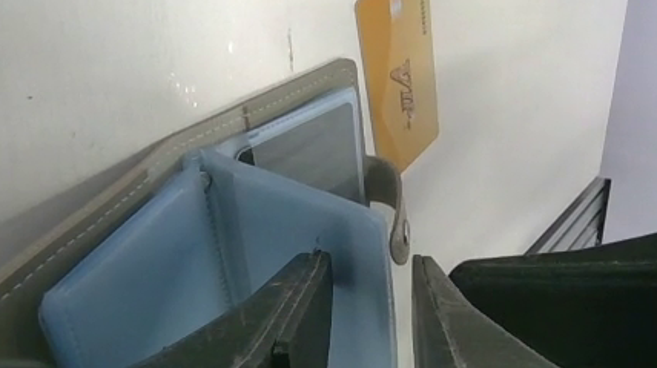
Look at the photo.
how much further does the gripper need to advance to be level with the gold card at (393,13)
I need it in cm. Return JSON.
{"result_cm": 13.0}
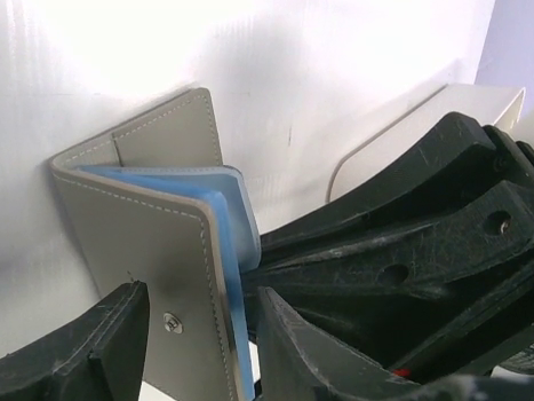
how much further does the gripper need to advance to be level with the card holder at (143,233)
I need it in cm. Return JSON.
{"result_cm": 1.1}
